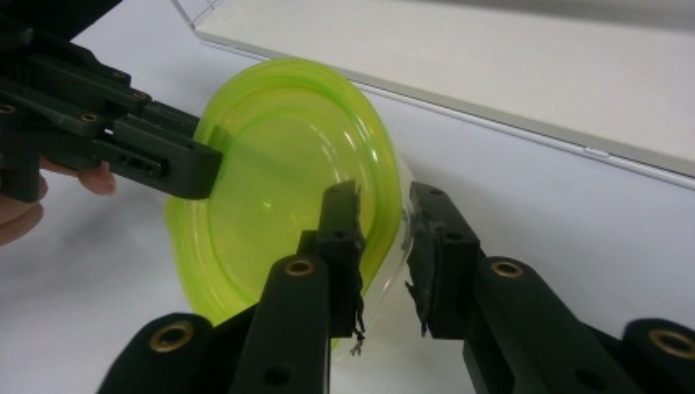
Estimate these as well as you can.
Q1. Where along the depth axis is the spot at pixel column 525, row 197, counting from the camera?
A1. 173 mm.

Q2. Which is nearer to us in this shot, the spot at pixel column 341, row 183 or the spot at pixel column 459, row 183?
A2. The spot at pixel column 341, row 183.

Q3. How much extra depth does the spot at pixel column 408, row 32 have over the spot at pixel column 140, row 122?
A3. 114 mm.

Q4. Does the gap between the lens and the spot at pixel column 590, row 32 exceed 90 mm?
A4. Yes.

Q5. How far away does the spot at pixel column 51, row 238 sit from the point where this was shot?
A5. 252 mm.

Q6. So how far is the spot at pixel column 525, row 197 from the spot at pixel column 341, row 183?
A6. 111 mm.

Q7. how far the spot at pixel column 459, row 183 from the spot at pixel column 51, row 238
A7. 281 mm.

